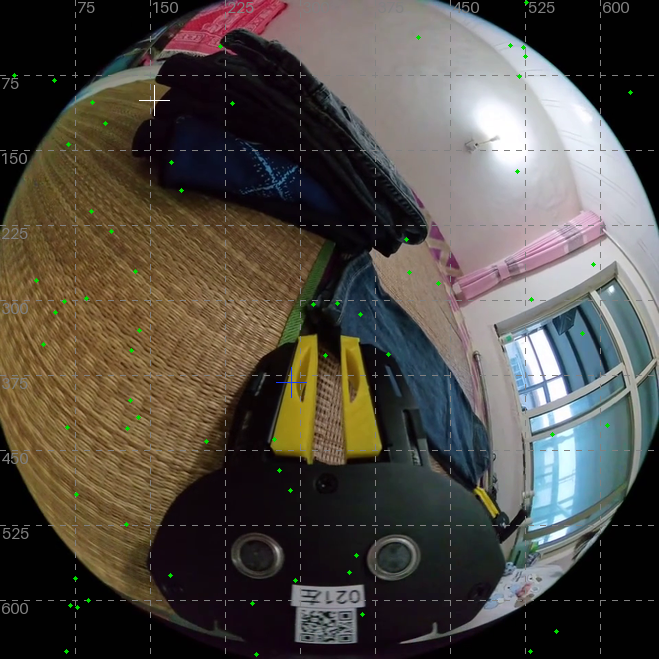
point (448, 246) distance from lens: 1.69 m
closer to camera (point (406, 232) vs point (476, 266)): point (406, 232)
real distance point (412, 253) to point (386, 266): 0.48 m
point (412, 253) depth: 0.79 m
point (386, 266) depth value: 0.42 m
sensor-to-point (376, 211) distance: 0.22 m
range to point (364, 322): 0.25 m
